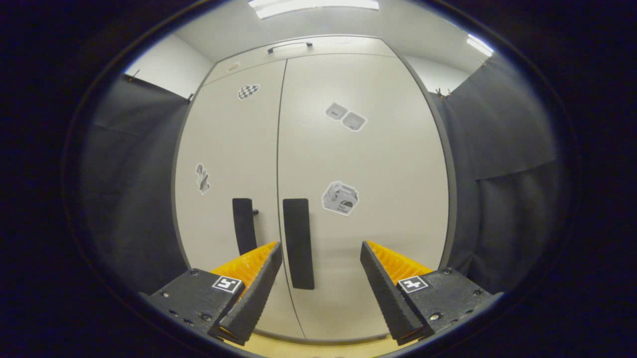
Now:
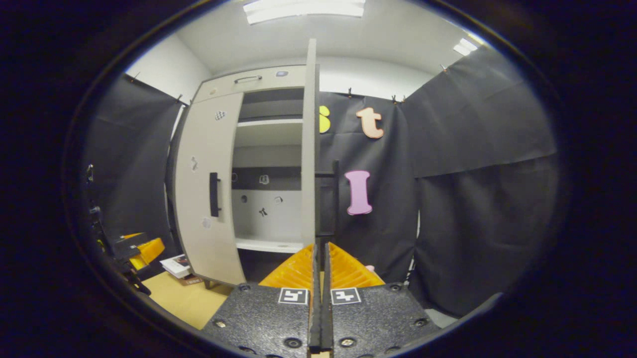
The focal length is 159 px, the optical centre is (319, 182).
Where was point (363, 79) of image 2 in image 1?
hidden
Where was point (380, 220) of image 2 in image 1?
hidden
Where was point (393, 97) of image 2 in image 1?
[438, 91]
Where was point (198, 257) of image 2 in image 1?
hidden
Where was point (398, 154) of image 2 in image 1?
[457, 154]
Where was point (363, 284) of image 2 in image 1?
on the gripper
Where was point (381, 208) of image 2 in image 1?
hidden
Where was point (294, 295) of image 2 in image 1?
on the gripper
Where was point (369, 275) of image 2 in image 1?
on the gripper
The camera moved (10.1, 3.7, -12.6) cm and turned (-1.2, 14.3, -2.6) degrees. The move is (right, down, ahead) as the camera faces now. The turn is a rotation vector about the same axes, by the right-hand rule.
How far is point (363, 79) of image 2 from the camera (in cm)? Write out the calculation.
In image 1: hidden, so can't triangulate
Depth by eye ≈ 103.4 cm
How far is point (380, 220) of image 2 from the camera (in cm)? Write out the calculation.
In image 1: hidden, so can't triangulate
Depth by eye ≈ 91.3 cm
